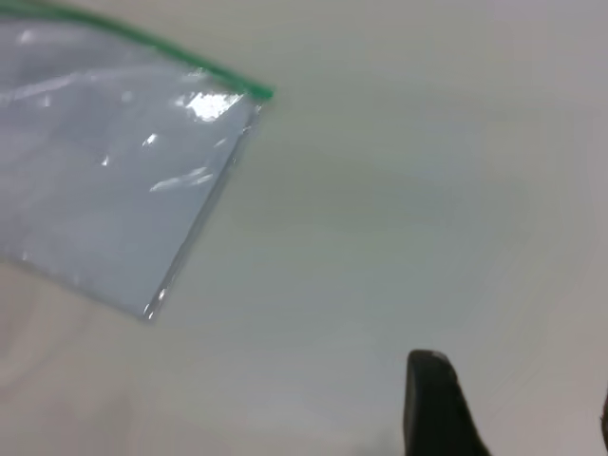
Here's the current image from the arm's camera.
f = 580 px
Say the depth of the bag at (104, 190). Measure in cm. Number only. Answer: 47.0
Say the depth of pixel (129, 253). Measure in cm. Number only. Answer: 44.9
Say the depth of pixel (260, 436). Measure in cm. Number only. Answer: 39.8
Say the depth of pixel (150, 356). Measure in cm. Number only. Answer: 42.0
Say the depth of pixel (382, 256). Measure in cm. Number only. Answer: 44.1
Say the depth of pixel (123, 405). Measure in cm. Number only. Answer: 40.9
